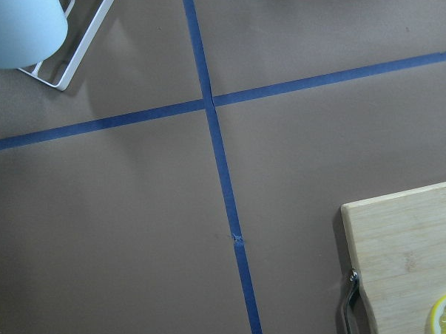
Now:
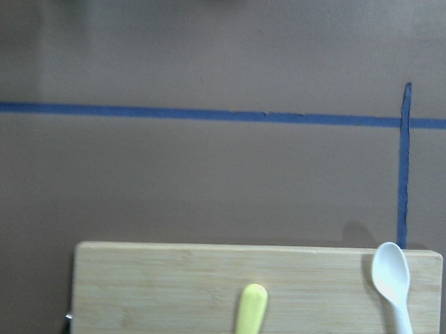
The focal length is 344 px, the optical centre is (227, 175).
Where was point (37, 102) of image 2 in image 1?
[268, 87]
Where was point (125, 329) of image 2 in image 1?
[409, 272]
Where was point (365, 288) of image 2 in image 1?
out of view
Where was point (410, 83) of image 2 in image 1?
out of view
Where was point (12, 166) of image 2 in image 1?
[261, 151]
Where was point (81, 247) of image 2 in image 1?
[351, 207]
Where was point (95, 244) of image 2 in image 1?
[359, 203]
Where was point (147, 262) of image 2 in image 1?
[414, 207]
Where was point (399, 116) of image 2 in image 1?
out of view
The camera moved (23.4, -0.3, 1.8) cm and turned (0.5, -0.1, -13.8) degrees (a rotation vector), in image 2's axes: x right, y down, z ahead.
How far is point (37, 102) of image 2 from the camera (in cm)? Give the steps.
Match in image 1: (268, 87)
Lens distortion: small
Without the rotation = (268, 87) rotated by (-0.5, 0.1, 13.8) degrees = (288, 102)
Shift in x = 288 - 37 = 251 px
Pixels from centre = 288 - 227 = 61 px
Depth = (focal length * move right - pixels from centre * move ahead) / shift = (344 * 23.4 - 61 * 1.8) / 251 = (8049.6 - 109.8) / 251 = 7939.8 / 251 = 31.6 cm
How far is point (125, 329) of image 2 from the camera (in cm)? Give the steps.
Match in image 1: (409, 272)
Lens distortion: small
Without the rotation = (409, 272) rotated by (-0.5, 0.1, 13.8) degrees = (381, 316)
Shift in x = 381 - 125 = 256 px
Pixels from centre = 381 - 227 = 154 px
Depth = (focal length * move right - pixels from centre * move ahead) / shift = (344 * 23.4 - 154 * 1.8) / 256 = (8049.6 - 277.2) / 256 = 7772.4 / 256 = 30.4 cm
